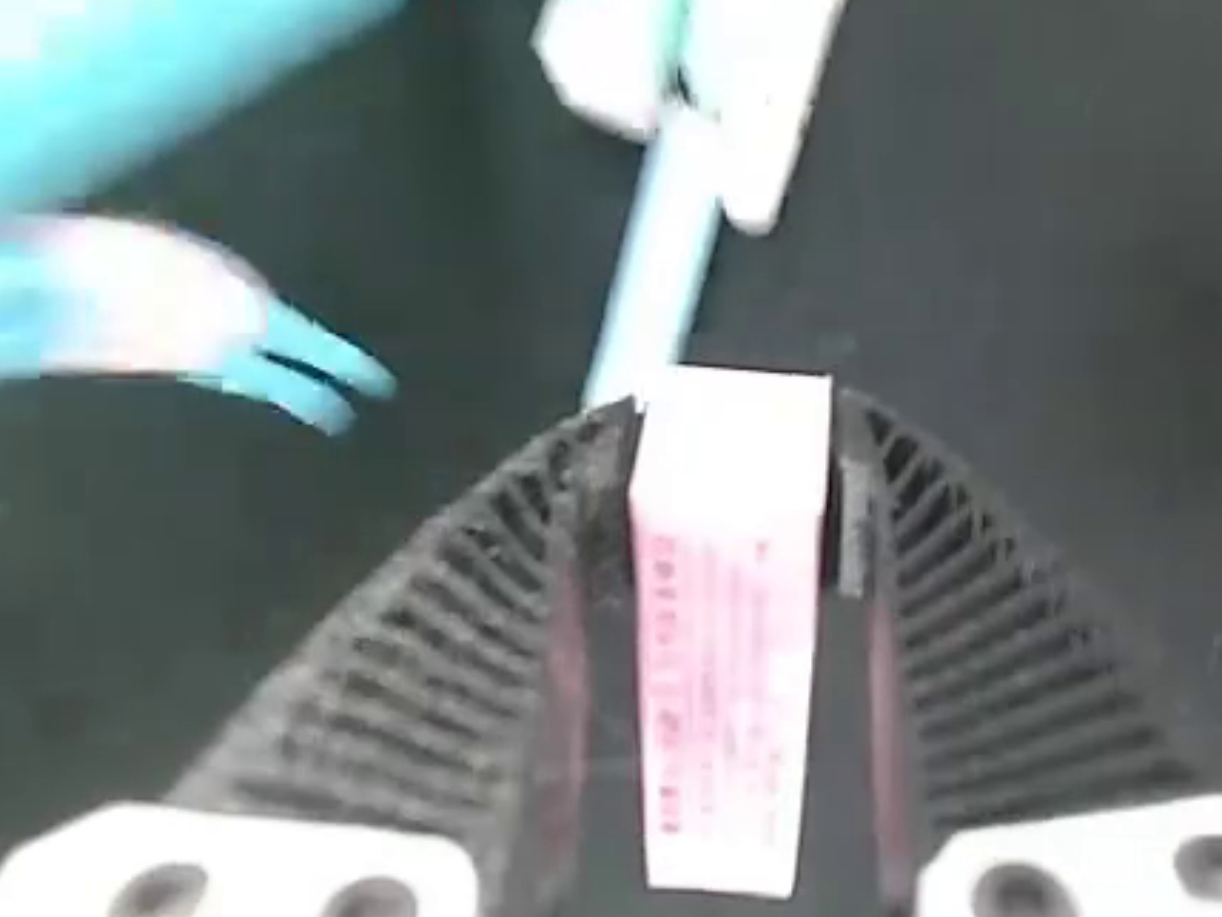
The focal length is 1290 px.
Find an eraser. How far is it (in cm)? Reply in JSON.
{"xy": [724, 645], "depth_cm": 12.7}
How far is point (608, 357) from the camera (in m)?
0.26
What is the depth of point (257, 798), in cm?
8.2
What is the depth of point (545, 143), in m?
0.27
